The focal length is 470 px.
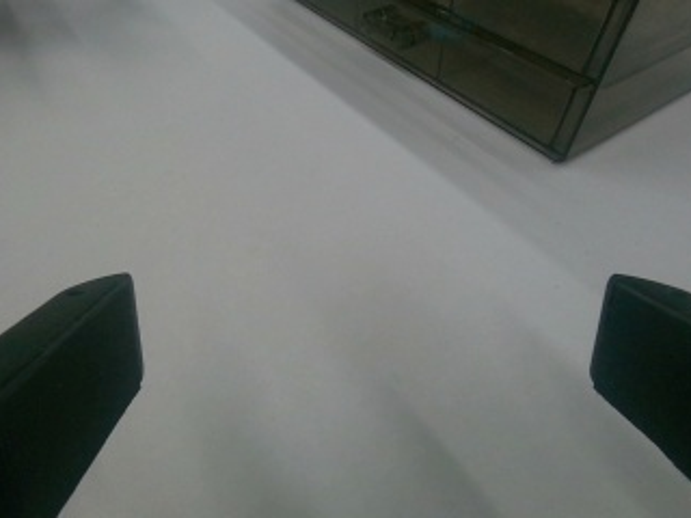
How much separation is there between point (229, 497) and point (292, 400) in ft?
0.100

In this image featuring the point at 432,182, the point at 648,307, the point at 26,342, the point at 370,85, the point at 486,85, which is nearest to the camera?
the point at 26,342

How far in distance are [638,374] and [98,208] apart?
18.7 cm

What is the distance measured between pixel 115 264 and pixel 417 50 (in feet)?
0.606

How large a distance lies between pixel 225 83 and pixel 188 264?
5.10 inches

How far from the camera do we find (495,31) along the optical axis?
207mm

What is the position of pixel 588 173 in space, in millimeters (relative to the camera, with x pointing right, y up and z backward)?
(104, 37, -208)

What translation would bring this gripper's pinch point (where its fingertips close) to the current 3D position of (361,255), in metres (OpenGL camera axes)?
(0.004, 0.008, -0.062)

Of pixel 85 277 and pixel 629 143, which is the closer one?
pixel 85 277

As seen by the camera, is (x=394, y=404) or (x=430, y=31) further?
(x=430, y=31)

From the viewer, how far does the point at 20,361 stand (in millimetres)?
54

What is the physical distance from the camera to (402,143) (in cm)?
22.0

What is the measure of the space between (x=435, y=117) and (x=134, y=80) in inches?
6.45

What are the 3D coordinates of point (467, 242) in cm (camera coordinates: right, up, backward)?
(4.6, 0.6, -18.0)

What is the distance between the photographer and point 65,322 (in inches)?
2.46

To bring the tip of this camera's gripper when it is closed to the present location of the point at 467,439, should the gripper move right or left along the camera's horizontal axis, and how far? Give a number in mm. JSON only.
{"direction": "right", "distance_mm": 32}

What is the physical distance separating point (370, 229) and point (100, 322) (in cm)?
12.6

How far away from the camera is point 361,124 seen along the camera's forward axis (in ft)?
0.750

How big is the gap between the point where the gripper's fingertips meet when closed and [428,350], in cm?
5.0

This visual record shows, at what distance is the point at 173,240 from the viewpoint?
17.6 cm

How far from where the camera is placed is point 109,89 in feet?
0.806

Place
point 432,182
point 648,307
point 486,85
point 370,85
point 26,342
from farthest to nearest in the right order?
point 370,85
point 486,85
point 432,182
point 648,307
point 26,342

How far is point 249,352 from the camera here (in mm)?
147

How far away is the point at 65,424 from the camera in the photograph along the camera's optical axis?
0.196 ft

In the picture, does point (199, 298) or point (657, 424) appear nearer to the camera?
point (657, 424)

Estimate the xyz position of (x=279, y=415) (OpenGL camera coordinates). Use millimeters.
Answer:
(-19, -45, -134)

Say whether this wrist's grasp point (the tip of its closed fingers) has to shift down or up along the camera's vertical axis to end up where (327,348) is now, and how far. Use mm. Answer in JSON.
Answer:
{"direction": "down", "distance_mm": 22}
